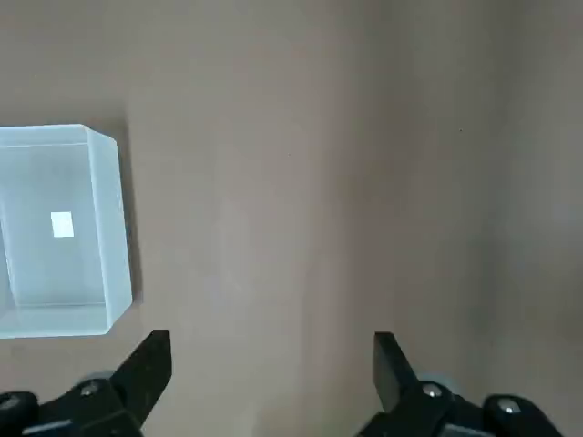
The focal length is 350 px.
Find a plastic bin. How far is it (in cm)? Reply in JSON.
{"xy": [66, 284], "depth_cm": 64.2}
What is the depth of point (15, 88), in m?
0.598
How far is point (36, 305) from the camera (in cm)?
64.7
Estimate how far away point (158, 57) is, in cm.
59.1
